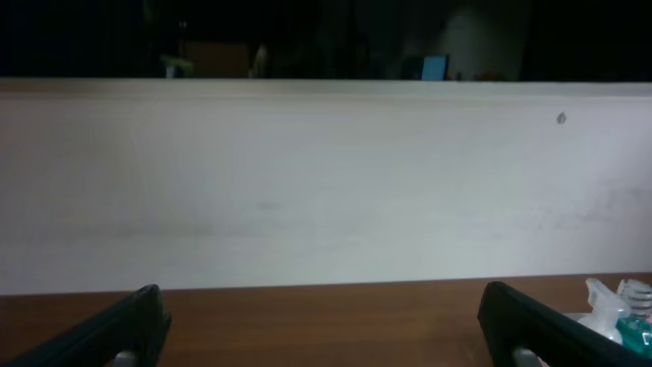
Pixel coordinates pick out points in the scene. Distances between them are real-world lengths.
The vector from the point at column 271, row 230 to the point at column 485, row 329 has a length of 22in.
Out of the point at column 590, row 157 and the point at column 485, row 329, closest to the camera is the point at column 485, row 329.
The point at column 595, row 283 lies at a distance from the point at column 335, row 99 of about 17in.
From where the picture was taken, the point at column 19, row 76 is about 21in away.
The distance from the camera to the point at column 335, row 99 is 22in.
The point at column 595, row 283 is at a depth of 16in.
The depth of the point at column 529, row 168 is 24in.
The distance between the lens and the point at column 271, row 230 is 24in.
